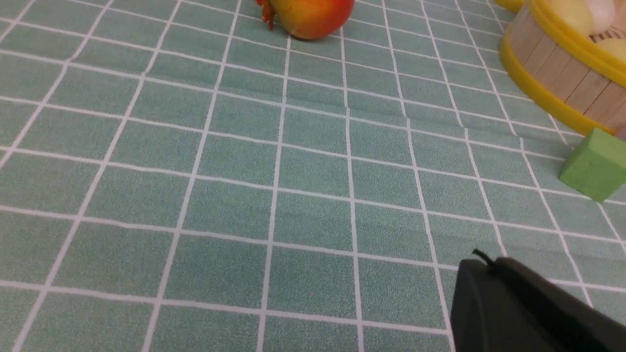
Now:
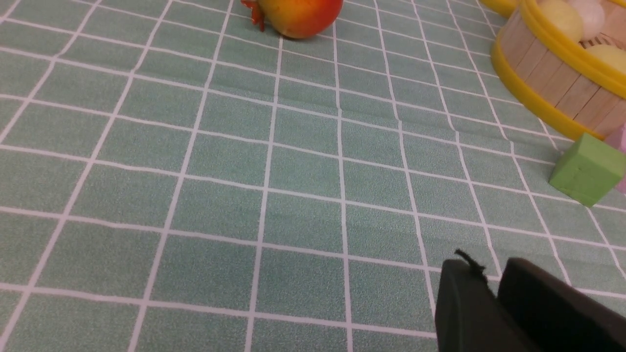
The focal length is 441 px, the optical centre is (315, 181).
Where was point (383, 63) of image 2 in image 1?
[391, 61]
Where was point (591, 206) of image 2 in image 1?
[601, 201]
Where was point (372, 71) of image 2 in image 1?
[381, 69]
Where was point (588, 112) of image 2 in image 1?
[598, 107]
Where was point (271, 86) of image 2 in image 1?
[279, 87]
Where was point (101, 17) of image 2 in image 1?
[112, 20]
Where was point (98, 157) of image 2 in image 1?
[110, 159]
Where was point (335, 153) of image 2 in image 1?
[344, 152]
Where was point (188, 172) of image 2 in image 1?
[199, 172]
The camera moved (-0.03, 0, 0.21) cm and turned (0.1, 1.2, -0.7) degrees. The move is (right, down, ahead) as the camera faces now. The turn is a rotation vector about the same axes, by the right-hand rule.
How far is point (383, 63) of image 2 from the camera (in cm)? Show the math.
In image 1: (391, 61)
Lens distortion: small
Corrected for the turn = (391, 61) rotated by (-0.1, -1.2, 0.7) degrees = (383, 63)
Shift in x = 383 − 383 = 0 px, too small to triangulate
Depth by eye ≈ 39.4 cm
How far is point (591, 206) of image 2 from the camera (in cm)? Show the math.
In image 1: (601, 201)
Lens distortion: small
Corrected for the turn = (601, 201) rotated by (-0.1, -1.2, 0.7) degrees = (588, 205)
Shift in x = 588 − 591 = -3 px, too small to triangulate
Depth by eye ≈ 32.7 cm
